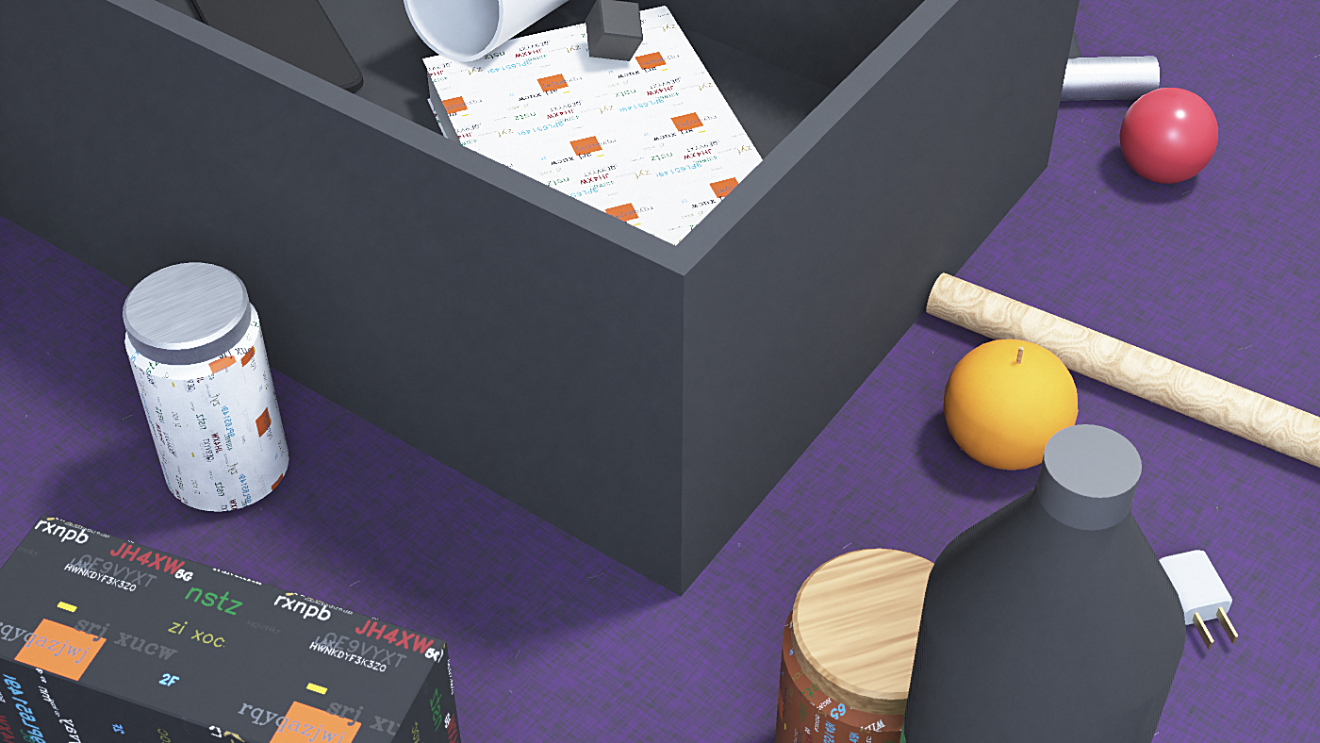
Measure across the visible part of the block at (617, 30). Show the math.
Actual size ~ 3.4 cm
Edges: (586, 30), (641, 30)
Size in the image = 641 - 586 = 55 px
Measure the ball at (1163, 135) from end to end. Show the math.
Actual size ~ 5.6 cm
Edges: (1119, 135), (1217, 135)
Size in the image = 1217 - 1119 = 98 px
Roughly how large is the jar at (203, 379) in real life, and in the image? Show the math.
Actual size ~ 13.2 cm
Edges: (175, 265), (236, 509)
Size in the image = sqrt((236 - 175)**2 + (509 - 265)**2) = 252 px
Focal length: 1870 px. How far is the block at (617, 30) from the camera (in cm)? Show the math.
Distance = focal length * actual size / size in the image = 1870 * 3.4 / 55 = 115.6 cm
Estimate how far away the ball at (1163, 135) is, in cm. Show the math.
Distance = focal length * actual size / size in the image = 1870 * 5.6 / 98 = 106.9 cm
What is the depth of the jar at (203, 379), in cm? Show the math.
Distance = focal length * actual size / size in the image = 1870 * 13.2 / 252 = 98.0 cm
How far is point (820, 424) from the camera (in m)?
0.997
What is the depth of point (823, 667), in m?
0.750
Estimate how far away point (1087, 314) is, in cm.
106.4
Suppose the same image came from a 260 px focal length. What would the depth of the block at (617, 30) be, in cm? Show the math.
Distance = focal length * actual size / size in the image = 260 * 3.4 / 55 = 16.1 cm
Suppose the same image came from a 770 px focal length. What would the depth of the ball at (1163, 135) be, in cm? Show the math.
Distance = focal length * actual size / size in the image = 770 * 5.6 / 98 = 44.0 cm
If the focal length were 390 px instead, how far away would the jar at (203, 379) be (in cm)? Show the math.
Distance = focal length * actual size / size in the image = 390 * 13.2 / 252 = 20.4 cm
